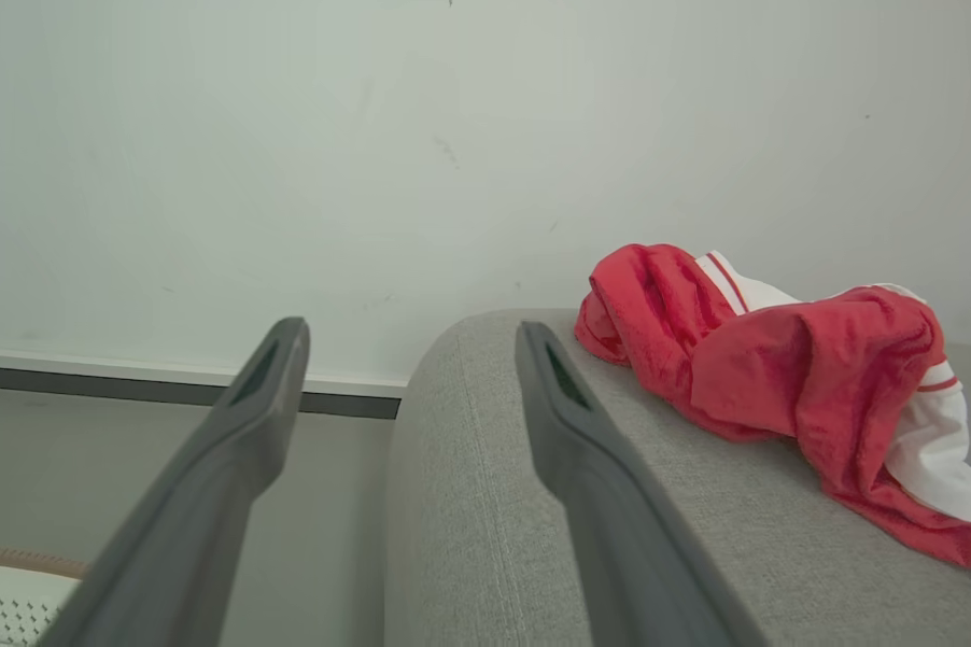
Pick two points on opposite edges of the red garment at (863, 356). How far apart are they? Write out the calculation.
Physical size ≈ 10.0 cm
Endpoints: (806, 457), (899, 295)
Size in the image = √((899 − 806)² + (457 − 295)²) = 187 px
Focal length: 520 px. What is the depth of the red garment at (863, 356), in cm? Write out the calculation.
Depth = focal length × physical size / size in the image = 520 × 10.0 / 187 = 27.8 cm
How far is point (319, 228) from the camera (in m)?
0.696
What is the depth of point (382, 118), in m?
0.634
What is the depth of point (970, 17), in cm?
59.0
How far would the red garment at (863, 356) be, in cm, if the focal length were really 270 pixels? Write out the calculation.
Depth = focal length × physical size / size in the image = 270 × 10.0 / 187 = 14.4 cm
